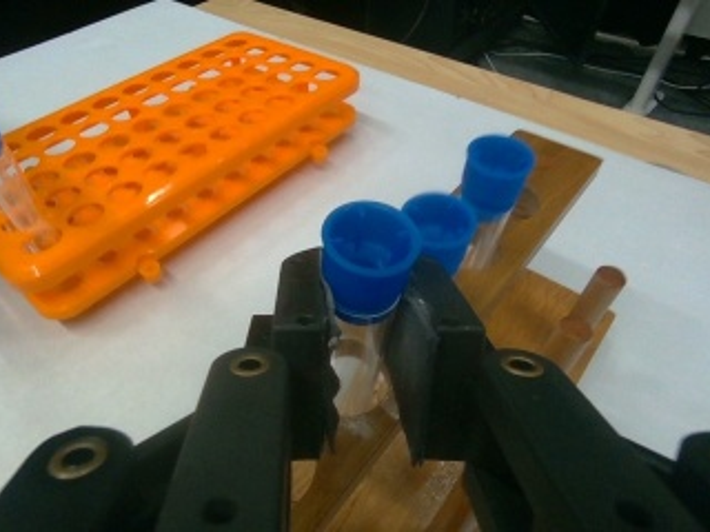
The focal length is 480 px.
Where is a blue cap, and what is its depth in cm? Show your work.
Pixel: (371, 236)
Edge pixels: (371, 202), (371, 322)
Size in the image = 322 − 202 = 120 px
Actual size ≈ 1.9 cm
Depth = focal length × actual size ÷ size in the image = 480 × 1.9 ÷ 120 = 7.6 cm
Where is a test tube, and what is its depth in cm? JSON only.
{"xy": [502, 158], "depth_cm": 12.1}
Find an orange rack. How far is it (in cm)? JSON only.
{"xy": [145, 160], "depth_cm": 26.9}
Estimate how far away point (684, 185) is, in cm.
29.8
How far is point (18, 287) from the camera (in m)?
0.212
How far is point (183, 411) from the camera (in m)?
0.211
